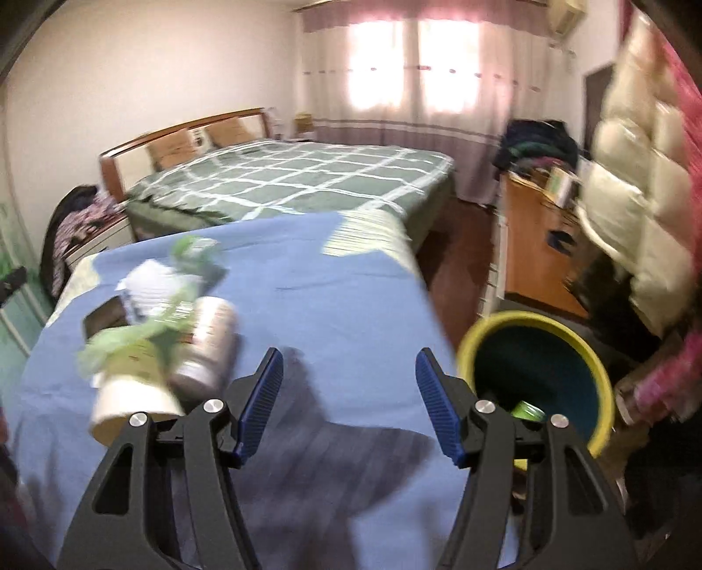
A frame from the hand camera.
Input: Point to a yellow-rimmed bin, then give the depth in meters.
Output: (533, 381), 0.34 metres
